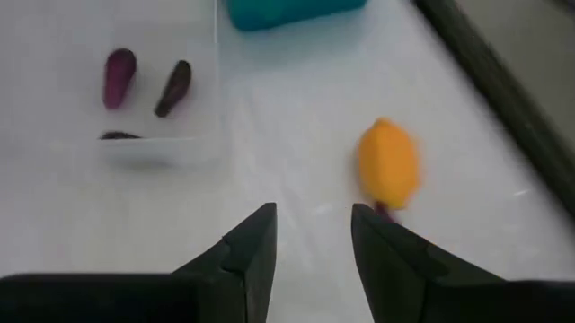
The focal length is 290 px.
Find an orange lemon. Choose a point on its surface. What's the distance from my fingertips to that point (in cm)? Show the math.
Where the fingertips would meet: pixel (316, 212), depth: about 10.9 cm
Orange lemon: pixel (387, 165), depth: about 23.9 cm
Forward = object depth - fingertip depth = 23.9 - 10.9 = 13.0 cm
Right of the fingertips: about 7.1 cm
Down from the fingertips: about -1.7 cm
Straight-line distance = sqrt(forward^2 + right^2 + down^2) = sqrt(13.0^2 + 7.1^2 + (-1.7)^2) = 14.9 cm
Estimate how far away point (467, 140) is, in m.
0.30
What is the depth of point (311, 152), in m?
0.28
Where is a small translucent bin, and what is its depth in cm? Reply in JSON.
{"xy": [158, 135], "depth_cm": 27.2}
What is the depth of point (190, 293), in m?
0.04
